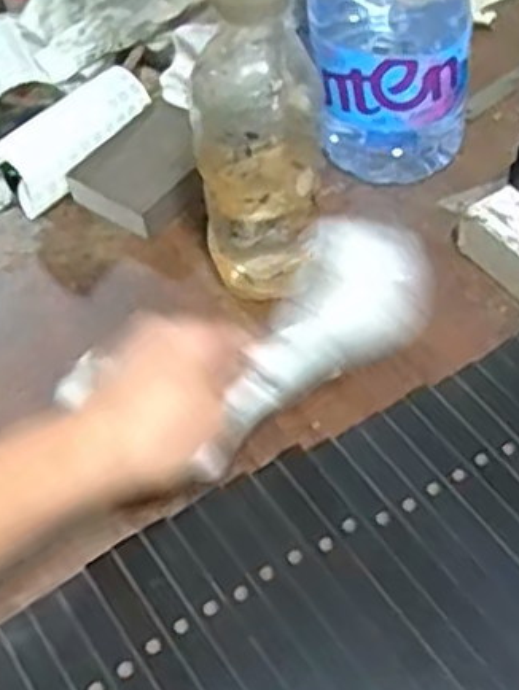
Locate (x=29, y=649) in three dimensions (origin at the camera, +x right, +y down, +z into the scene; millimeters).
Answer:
(-103, 138, 445)

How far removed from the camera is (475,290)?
2.018ft

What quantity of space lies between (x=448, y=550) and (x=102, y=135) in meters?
0.388

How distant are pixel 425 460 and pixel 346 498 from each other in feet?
0.154

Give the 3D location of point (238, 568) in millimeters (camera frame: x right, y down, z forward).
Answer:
(-10, 107, 465)

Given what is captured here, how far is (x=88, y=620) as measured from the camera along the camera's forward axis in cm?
45.3

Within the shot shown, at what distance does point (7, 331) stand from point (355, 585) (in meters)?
0.295

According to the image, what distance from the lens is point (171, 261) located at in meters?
0.660

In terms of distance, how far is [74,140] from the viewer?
68.4cm

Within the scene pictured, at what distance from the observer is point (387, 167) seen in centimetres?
67.5

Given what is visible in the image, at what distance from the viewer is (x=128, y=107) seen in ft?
2.317

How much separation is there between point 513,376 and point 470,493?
0.244ft

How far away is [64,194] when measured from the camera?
2.281 ft

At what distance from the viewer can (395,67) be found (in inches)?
24.33

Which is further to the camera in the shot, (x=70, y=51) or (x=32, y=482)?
(x=70, y=51)

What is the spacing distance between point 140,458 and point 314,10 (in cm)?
34.0

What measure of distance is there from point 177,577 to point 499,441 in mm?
176

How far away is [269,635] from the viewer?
0.448m

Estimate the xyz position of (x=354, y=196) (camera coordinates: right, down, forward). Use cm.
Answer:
(6.7, -10.3, 69.2)
